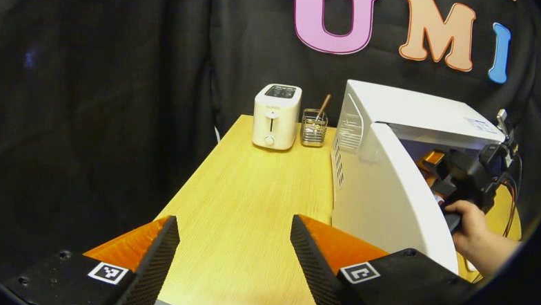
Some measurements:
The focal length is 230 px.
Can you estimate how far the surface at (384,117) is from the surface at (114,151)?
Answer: 0.587m
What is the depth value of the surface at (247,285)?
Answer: 0.284m
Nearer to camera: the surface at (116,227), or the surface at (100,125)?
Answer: The surface at (100,125)
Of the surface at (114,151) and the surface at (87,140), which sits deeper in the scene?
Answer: The surface at (114,151)
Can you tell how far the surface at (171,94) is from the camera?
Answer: 0.636m
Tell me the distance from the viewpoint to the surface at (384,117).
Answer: 0.313m
